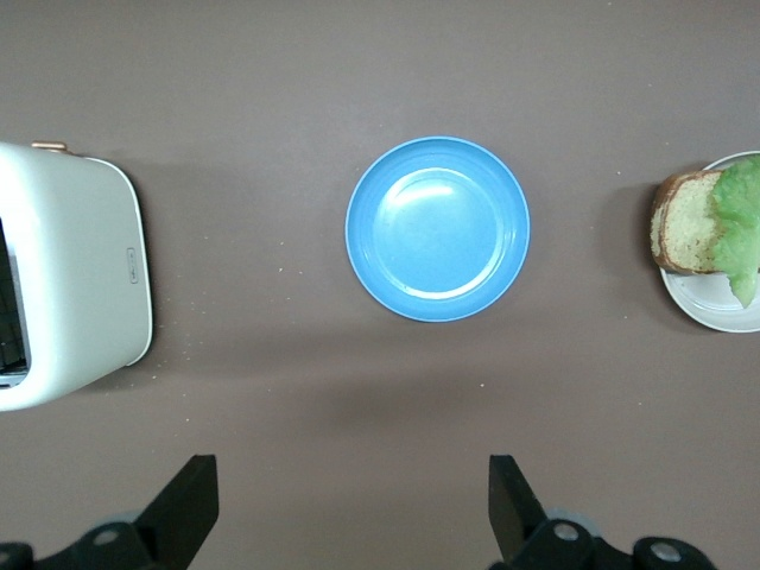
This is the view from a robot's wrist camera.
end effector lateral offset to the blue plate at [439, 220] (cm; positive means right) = 7.1
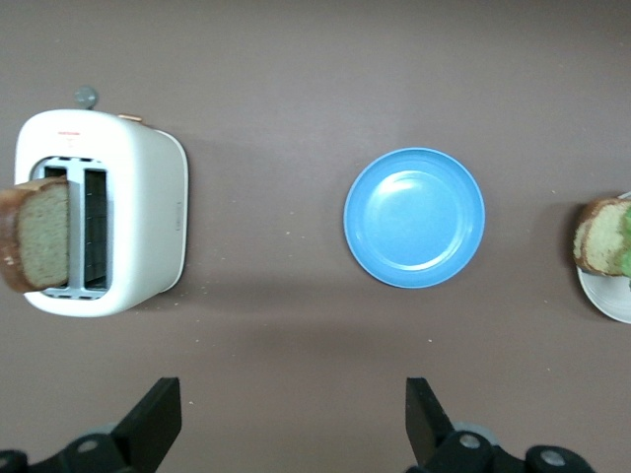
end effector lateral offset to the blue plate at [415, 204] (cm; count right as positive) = 14.9
